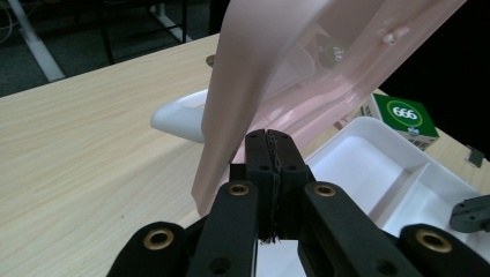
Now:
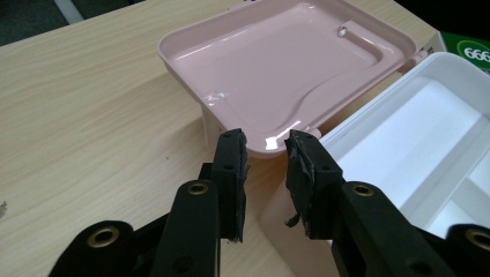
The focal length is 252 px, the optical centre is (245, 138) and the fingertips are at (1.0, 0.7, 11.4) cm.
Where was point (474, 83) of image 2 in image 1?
[393, 142]
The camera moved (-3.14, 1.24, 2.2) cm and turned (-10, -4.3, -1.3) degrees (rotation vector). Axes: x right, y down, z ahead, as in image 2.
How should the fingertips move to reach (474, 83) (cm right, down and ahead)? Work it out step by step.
Same point in image 1: (393, 142)
Lens distortion: small
With the camera's turn undone = (393, 142) rotated by (10, 4.3, 1.3) degrees = (422, 101)
Parallax in x = 422 - 474 = -52 px
Pixels from centre = 422 - 245 = 177 px
Depth = (focal length · move right - pixels from centre · move ahead) / parallax = (252 · (-3.14) - 177 · 2.2) / (-52) = (-791.28 - 389.4) / (-52) = -1180.68 / (-52) = 22.7 cm
Right of the camera ≈ 20.9 cm
Down from the camera ≈ -5.0 cm
From the fingertips = (right, down, depth) - fingertips = (20.9, -5.0, 22.7) - (1.0, 0.7, 11.4) = (19.9, -5.7, 11.3) cm
Is that point where the fingertips would close? no
